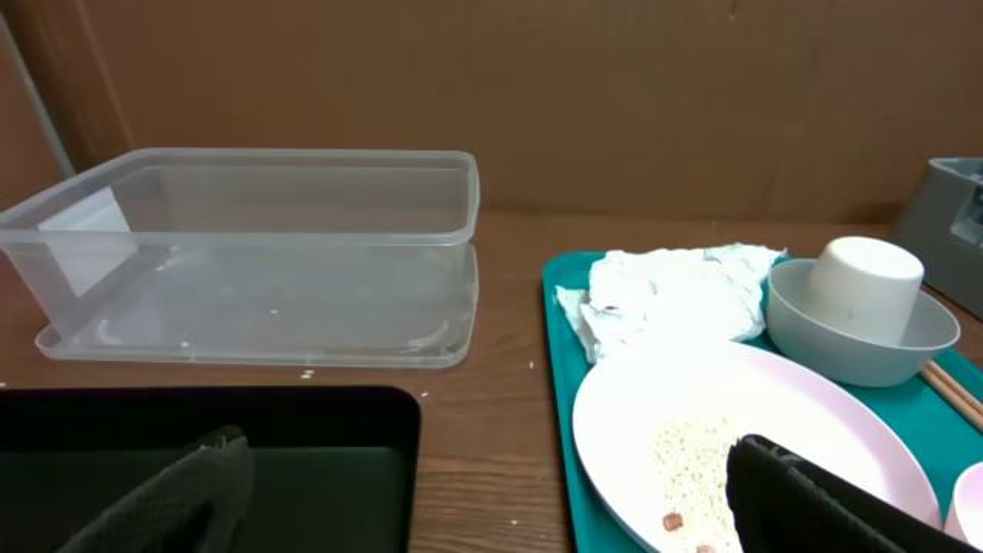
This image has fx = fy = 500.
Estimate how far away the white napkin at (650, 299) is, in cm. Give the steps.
Real span ≈ 15.8 cm
Opposite edges: (565, 312), (761, 283)
Span in the image = √((761 − 565)² + (312 − 283)²) = 198 px
Depth = focal length × real span ÷ span in the image = 500 × 15.8 ÷ 198 = 39.9 cm
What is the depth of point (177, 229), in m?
0.490
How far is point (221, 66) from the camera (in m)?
0.542
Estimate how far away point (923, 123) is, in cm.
55.3
